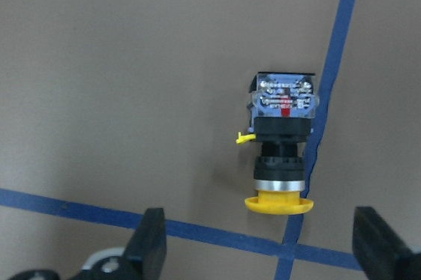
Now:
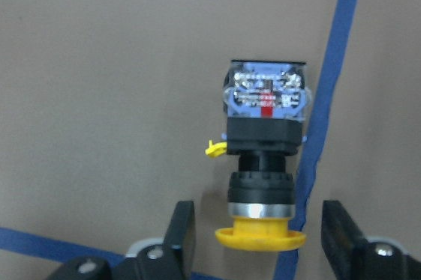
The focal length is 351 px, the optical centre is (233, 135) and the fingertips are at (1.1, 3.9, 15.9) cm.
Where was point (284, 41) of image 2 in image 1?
[293, 49]
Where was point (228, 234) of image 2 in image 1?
[254, 202]
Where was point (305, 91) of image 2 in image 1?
[314, 96]
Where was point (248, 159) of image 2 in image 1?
[271, 147]
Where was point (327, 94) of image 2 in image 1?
[327, 92]
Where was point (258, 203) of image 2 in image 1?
[279, 180]
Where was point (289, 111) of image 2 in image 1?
[302, 112]
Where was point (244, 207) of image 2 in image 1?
[267, 183]
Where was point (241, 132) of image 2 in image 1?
[266, 128]
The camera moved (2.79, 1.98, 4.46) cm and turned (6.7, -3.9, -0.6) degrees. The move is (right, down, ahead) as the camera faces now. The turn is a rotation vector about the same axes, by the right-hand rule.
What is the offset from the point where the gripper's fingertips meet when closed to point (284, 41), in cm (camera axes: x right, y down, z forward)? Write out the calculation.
Same point in image 1: (293, 49)
Lens distortion: small
Without the rotation = (293, 49) rotated by (-6.7, 3.9, 0.6) degrees = (317, 91)
Shift in y = 91 - 41 = 50 px
Pixels from centre = 91 - 135 = -44 px
Depth = (focal length * move down - pixels from centre * move ahead) / shift = (351 * 1.98 - (-44) * 4.46) / 50 = (694.98 - (-196.24)) / 50 = 891.22 / 50 = 17.8 cm
Right of the camera = (x - centre x) * depth / focal length = (284 - 233) * 17.8 / 351 = 2.6 cm
Down from the camera = (y - centre y) * depth / focal length = (41 - 135) * 17.8 / 351 = -4.8 cm
Offset = (right, down, depth) - fingertips = (2.6, -4.8, 17.8) - (1.1, 3.9, 15.9) = (1.5, -8.7, 1.9) cm
If I closed now, would that point be between the fingertips? no
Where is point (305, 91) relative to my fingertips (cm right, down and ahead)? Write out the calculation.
Same point in image 1: (314, 96)
Lens distortion: small
Without the rotation = (314, 96) rotated by (-6.7, 3.9, 0.6) degrees = (339, 138)
Shift in y = 138 - 91 = 47 px
Pixels from centre = 138 - 135 = 3 px
Depth = (focal length * move down - pixels from centre * move ahead) / shift = (351 * 1.98 - 3 * 4.46) / 47 = (694.98 - 13.38) / 47 = 681.6 / 47 = 14.5 cm
Right of the camera = (x - centre x) * depth / focal length = (305 - 233) * 14.5 / 351 = 3.0 cm
Down from the camera = (y - centre y) * depth / focal length = (91 - 135) * 14.5 / 351 = -1.8 cm
Offset = (right, down, depth) - fingertips = (3.0, -1.8, 14.5) - (1.1, 3.9, 15.9) = (1.9, -5.7, -1.4) cm
If I closed now, would that point be between the fingertips? no
